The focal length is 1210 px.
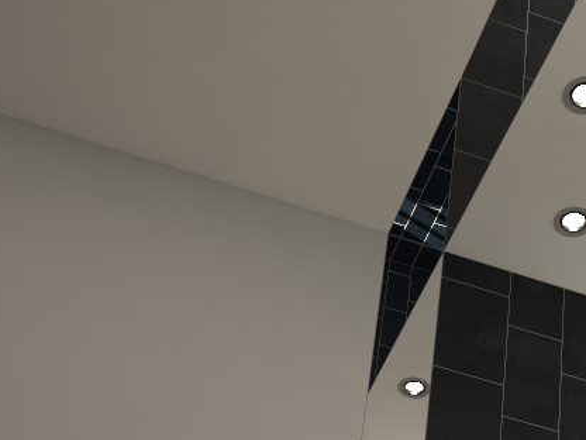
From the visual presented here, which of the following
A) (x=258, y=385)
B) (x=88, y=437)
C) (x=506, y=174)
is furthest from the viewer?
(x=506, y=174)

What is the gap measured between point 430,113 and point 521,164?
0.50 m

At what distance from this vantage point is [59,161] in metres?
6.08

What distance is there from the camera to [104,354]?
5.40 meters

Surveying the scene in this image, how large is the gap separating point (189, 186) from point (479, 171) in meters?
1.38

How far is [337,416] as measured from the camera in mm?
5502

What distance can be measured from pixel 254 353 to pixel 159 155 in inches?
44.7

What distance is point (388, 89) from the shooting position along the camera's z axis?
576cm

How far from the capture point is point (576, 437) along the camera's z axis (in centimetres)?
579

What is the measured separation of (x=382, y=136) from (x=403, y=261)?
0.65 m

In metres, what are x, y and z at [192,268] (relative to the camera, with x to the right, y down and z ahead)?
(-0.47, 0.22, 5.86)

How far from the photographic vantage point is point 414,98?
18.9 feet

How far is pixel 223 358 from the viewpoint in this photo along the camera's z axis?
5.55 m

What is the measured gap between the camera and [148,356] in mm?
5456

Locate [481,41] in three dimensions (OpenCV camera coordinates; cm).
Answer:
(78, -70, 553)

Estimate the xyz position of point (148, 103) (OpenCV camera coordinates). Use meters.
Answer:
(-0.65, -0.49, 6.01)

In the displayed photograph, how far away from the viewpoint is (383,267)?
619 cm

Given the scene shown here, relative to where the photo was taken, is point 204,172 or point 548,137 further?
point 204,172

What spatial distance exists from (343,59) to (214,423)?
164 cm

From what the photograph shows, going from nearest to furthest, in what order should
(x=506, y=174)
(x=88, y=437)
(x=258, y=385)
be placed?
1. (x=88, y=437)
2. (x=258, y=385)
3. (x=506, y=174)

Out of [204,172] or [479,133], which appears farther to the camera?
[204,172]

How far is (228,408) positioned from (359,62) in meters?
1.57

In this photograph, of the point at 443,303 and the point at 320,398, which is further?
the point at 443,303
